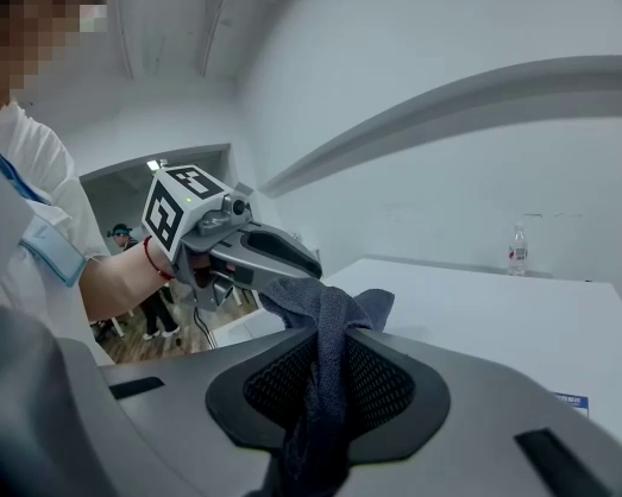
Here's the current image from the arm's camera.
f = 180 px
The camera depth at pixel (466, 100) is 41.5cm.
The distance between the lens and pixel (413, 321) is 47.0cm.
The distance from the camera to pixel (487, 341) is 29.9cm.
The photo places pixel (385, 276) at a depth of 79.9cm.
